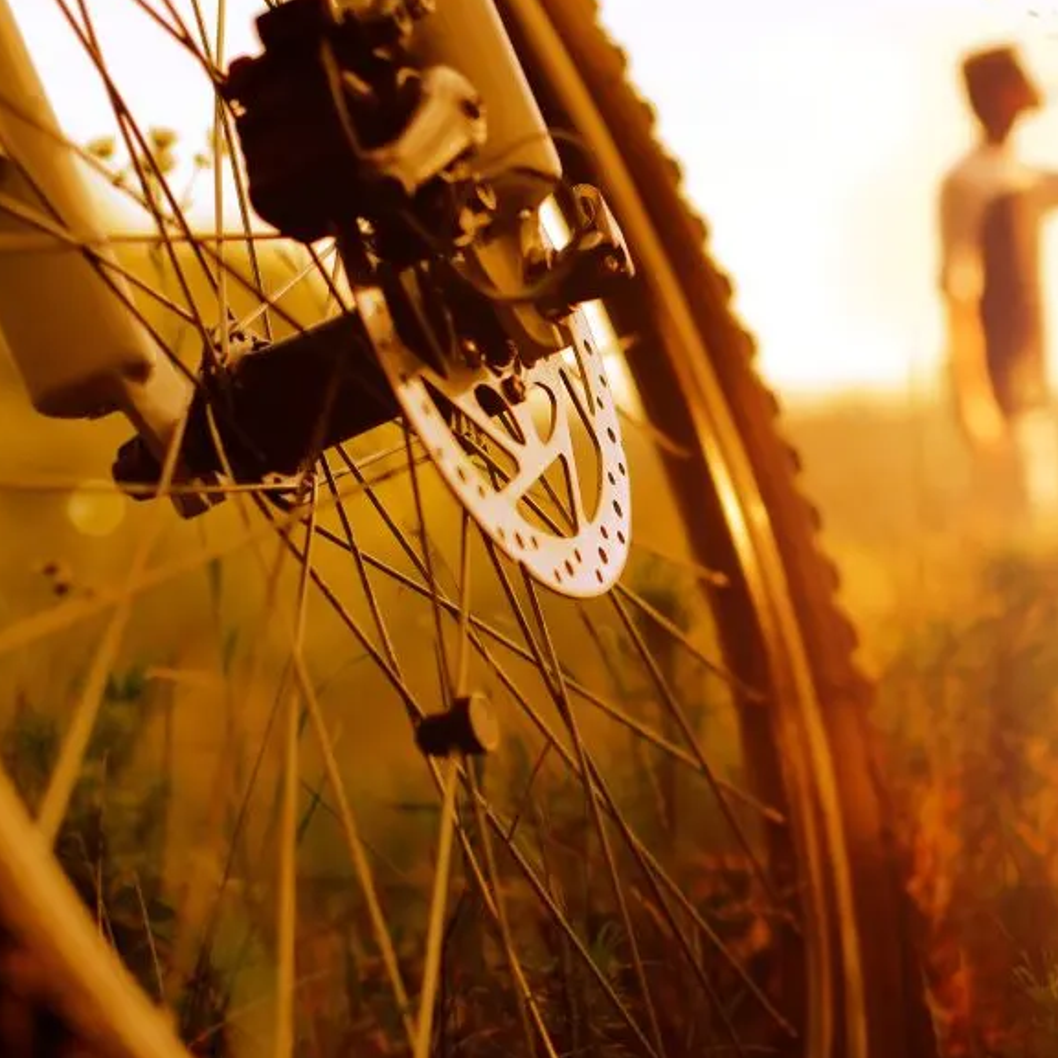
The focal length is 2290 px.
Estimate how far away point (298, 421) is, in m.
0.806
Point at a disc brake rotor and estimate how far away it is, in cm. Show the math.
Pixel: (524, 454)
Edge pixels: (370, 291), (625, 566)
Size in the image = √((625 − 370)² + (566 − 291)²) = 375 px
True size ≈ 14.3 cm
Depth = focal length × true size / size in the image = 2290 × 14.3 / 375 = 87.3 cm
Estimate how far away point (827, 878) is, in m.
1.010
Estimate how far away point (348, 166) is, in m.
0.767
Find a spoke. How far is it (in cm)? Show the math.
Pixel: (570, 684)
Edge pixels: (322, 529), (785, 820)
Size in the image = √((785 − 322)² + (820 − 529)²) = 547 px
True size ≈ 22.5 cm
Depth = focal length × true size / size in the image = 2290 × 22.5 / 547 = 94.2 cm
